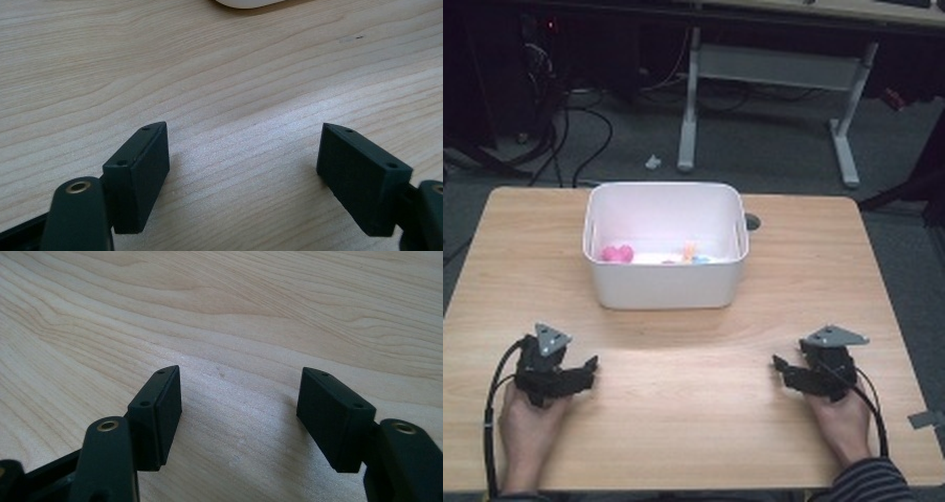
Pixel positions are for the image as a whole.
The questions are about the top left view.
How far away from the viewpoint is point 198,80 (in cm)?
13.3

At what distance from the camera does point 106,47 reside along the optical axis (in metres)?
0.145

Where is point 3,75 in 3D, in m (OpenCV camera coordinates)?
(-0.127, -0.029, 0.134)

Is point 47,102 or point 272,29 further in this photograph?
point 272,29

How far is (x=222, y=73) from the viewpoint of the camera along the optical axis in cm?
13.6

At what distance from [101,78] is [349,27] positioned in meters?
0.161

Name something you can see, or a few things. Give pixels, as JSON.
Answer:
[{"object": "bin", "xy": [253, 0]}]

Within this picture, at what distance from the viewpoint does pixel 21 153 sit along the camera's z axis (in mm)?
112

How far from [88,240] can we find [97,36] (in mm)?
143

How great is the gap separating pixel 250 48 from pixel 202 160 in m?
0.078

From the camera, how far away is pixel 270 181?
10.7 centimetres

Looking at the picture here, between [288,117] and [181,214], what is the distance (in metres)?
0.072

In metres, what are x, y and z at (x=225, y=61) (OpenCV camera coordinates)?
(0.003, -0.039, 0.140)

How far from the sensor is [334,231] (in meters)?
0.096

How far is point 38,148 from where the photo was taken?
113mm

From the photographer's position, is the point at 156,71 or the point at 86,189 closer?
the point at 86,189

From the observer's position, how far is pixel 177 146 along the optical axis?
115 millimetres

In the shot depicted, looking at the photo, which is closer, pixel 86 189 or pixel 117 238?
pixel 86 189
